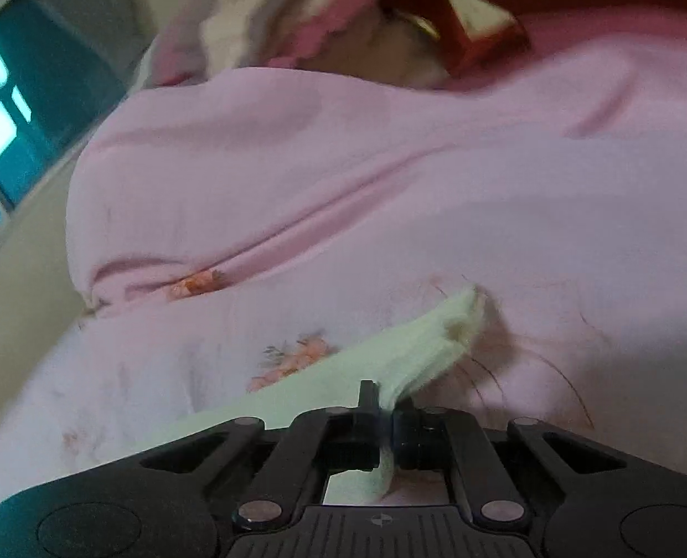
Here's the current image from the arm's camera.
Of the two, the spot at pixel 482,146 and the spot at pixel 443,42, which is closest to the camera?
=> the spot at pixel 482,146
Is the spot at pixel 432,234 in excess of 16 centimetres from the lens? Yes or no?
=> yes
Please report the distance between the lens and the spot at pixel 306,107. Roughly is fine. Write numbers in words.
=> thirty-three centimetres
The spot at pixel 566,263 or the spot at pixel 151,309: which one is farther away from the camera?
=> the spot at pixel 151,309
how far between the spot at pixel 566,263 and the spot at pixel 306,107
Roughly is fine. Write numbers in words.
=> twenty-five centimetres
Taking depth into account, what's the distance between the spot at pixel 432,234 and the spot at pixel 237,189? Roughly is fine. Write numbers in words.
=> eighteen centimetres
